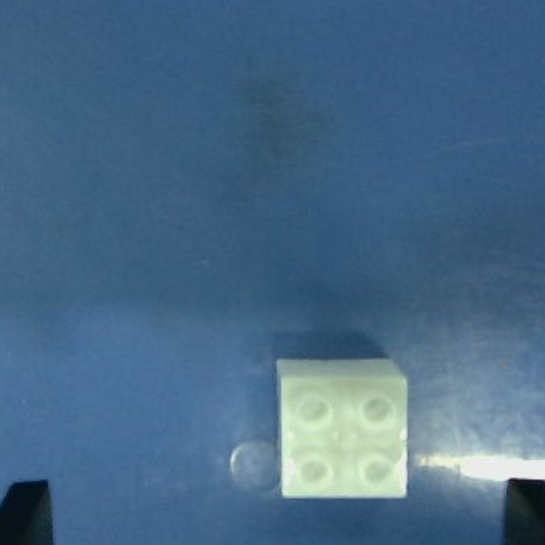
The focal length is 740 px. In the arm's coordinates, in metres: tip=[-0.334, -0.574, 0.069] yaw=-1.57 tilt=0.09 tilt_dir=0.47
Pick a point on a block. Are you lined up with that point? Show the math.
Block: at (341, 405)
Spot straight below the gripper: (275, 414)
Error right in the picture ≈ 0.020 m
Error up in the picture ≈ 0.002 m
Picture right, in the arm's axes = (cos(yaw), sin(yaw)) = (cos(-1.57), sin(-1.57)) = (0.001, -1.000)
Picture up, in the arm's axes = (-sin(yaw), cos(yaw)) = (1.000, 0.001)
Move = error right · picture right + error up · picture up = 0.020 · (0.001, -1.000) + 0.002 · (1.000, 0.001) = (0.002, -0.020) m
Goal = tip + move = (-0.334, -0.574) + (0.002, -0.020) = (-0.332, -0.594) m
Distance to move = √(0.002² + (-0.020)²) = 0.02010 m
Lined up (within 0.02 m)? 0.02010 ≥ 0.02, so no
